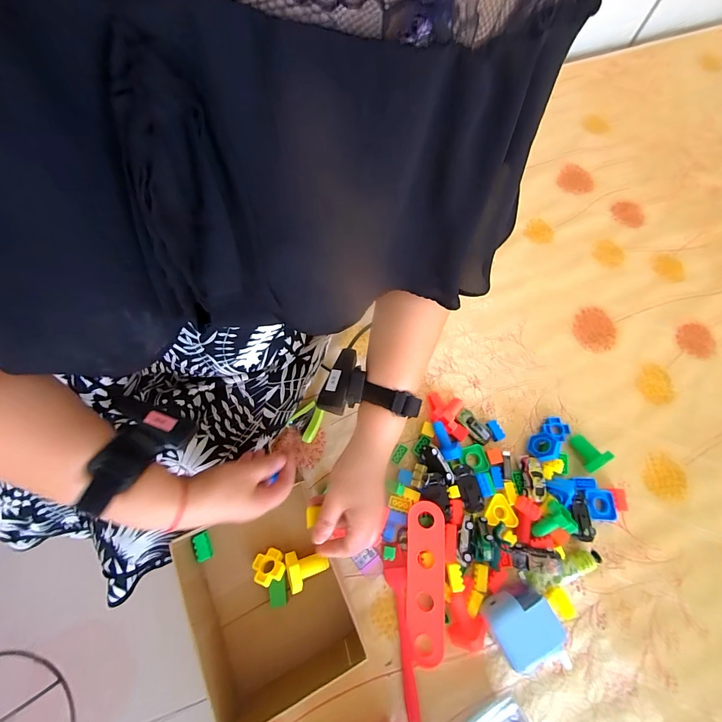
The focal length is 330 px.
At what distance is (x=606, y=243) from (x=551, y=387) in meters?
0.36

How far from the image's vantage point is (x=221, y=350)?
349mm

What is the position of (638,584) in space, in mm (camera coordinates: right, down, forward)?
(395, 318, 469)

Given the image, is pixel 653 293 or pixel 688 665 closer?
pixel 688 665

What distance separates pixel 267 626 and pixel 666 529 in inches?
22.93

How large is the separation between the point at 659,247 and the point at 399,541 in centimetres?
79.4

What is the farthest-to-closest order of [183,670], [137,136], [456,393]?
[183,670], [456,393], [137,136]

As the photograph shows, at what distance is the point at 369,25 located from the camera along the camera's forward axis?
0.423ft

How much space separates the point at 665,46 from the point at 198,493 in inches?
56.76

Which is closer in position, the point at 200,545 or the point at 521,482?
the point at 200,545

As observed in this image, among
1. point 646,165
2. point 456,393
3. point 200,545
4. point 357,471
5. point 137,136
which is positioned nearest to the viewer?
point 137,136

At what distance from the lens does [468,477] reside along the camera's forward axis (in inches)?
19.06

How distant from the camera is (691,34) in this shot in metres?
0.89

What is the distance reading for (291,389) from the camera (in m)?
0.44

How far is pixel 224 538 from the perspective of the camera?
45.6 centimetres

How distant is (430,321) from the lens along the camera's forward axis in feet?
1.10

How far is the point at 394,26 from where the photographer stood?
0.427 ft

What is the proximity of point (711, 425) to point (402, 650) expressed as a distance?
0.62 metres

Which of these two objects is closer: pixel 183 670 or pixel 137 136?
pixel 137 136

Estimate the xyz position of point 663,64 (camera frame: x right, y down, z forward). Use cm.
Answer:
(78.5, -76.7, 85.5)

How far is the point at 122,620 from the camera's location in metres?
0.88

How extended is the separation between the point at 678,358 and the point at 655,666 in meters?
0.49

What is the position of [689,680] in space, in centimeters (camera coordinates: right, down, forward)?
(42.8, 41.6, 43.0)
